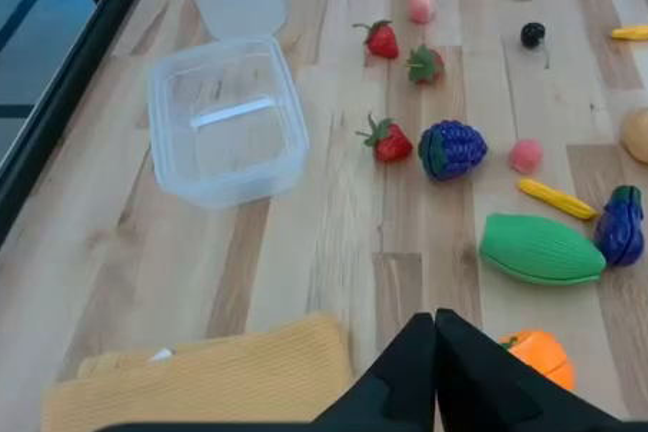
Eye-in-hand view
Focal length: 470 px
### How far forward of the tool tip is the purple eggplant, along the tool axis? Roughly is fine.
~9 in

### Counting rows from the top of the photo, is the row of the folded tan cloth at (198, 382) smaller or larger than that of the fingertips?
larger

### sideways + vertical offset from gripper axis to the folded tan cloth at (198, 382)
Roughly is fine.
left: 5 in and down: 5 in

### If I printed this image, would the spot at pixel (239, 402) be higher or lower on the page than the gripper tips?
lower

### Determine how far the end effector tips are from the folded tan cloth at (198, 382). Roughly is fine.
~9 in

